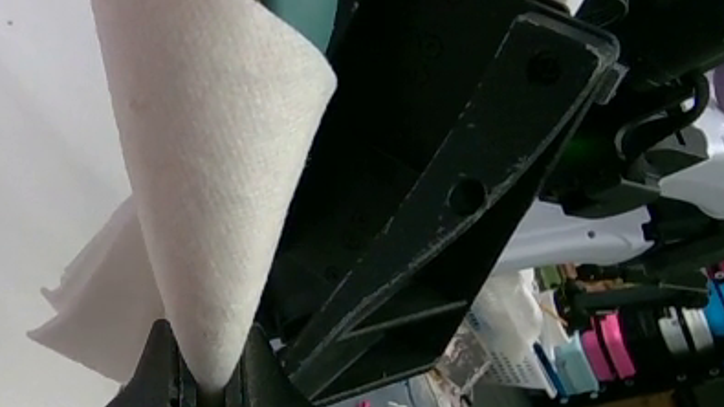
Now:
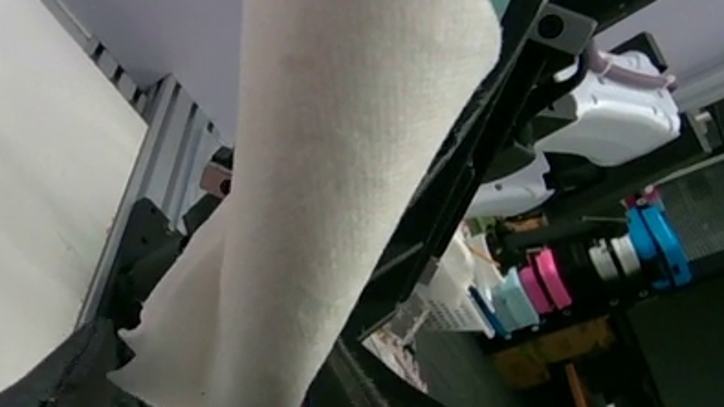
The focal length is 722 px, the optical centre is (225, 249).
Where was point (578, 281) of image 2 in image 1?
[643, 351]
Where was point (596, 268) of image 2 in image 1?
[665, 339]
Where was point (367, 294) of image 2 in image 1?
moved
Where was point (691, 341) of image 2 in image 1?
out of view
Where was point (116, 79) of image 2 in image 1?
hidden
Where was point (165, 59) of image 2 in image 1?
hidden
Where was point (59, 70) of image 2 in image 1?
hidden
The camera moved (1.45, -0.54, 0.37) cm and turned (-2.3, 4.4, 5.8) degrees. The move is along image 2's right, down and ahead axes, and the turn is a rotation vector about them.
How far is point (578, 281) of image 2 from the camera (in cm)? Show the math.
Match in image 1: (643, 351)
Lens distortion: small
Without the rotation = (643, 351) rotated by (2.3, -4.4, -5.8) degrees = (577, 280)
Disparity in x = 577 - 578 = -1 px, too small to triangulate
Depth ≈ 475.8 cm
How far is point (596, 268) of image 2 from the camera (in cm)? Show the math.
Match in image 1: (665, 339)
Lens distortion: small
Without the rotation = (665, 339) rotated by (2.3, -4.4, -5.8) degrees = (596, 266)
Disparity in y = 266 - 268 = -2 px, too small to triangulate
Depth ≈ 467.9 cm
